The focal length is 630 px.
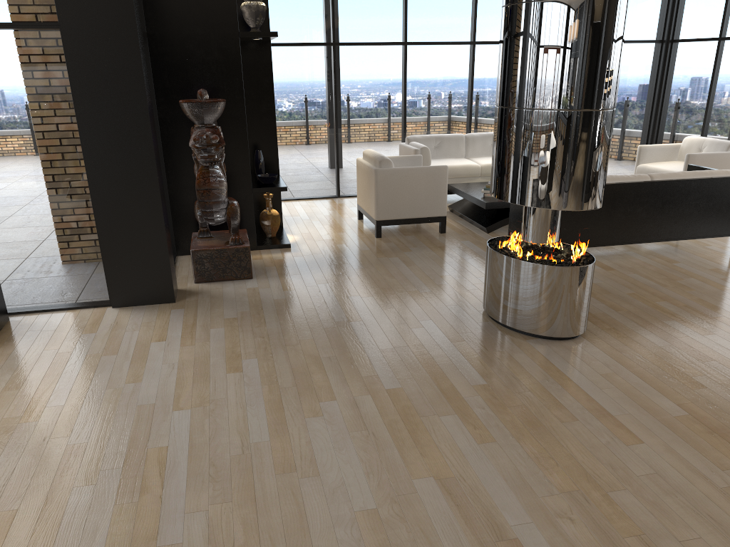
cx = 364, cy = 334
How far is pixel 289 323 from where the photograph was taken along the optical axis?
4661 mm

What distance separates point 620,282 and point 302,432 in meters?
3.45

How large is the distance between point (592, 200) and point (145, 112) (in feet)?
10.3

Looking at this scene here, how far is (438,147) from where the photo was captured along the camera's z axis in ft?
29.0

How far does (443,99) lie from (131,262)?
5748 millimetres

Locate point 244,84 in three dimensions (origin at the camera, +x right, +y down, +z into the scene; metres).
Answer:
(-1.27, -2.63, 6.63)

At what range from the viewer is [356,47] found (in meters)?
8.46

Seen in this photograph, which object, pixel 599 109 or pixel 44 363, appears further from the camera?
pixel 44 363

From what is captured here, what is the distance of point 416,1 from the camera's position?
841 cm

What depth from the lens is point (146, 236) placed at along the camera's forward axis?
15.9ft

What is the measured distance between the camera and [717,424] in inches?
129

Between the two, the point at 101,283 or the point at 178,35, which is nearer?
the point at 101,283

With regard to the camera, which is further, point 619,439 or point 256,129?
point 256,129

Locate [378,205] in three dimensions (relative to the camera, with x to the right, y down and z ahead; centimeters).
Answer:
(14, -139, 680)

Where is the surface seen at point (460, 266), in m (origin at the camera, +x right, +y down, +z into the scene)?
(0.90, -0.64, 5.93)

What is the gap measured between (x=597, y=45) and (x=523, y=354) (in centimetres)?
187

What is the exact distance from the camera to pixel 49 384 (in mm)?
3793

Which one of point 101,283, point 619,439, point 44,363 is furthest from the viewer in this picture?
point 101,283

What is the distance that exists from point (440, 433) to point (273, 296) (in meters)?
2.43

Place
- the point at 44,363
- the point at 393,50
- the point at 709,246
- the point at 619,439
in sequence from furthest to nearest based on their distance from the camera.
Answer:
the point at 393,50 > the point at 709,246 > the point at 44,363 > the point at 619,439

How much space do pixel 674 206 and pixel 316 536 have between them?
16.2 feet

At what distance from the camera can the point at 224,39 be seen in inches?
226

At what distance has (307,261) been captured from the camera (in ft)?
20.2
